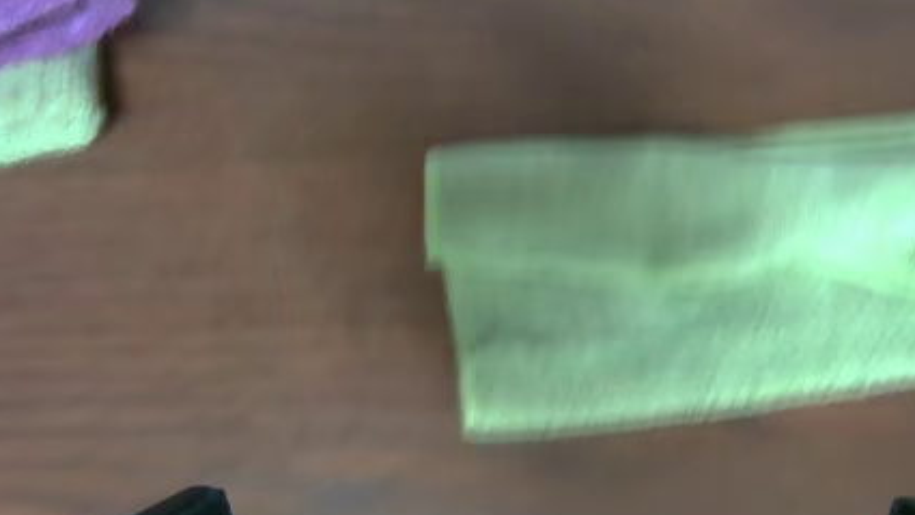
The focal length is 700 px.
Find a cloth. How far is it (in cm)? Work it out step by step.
Location: (705, 279)
Endpoints: (775, 129), (801, 404)
Size in the image = √((801 − 775)² + (404 − 129)²) = 276 px
True size ≈ 12.8 cm
Depth = focal length × true size ÷ size in the image = 700 × 12.8 ÷ 276 = 32.5 cm
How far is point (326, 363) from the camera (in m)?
0.279
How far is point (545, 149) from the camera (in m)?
0.314
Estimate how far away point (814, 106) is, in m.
0.336
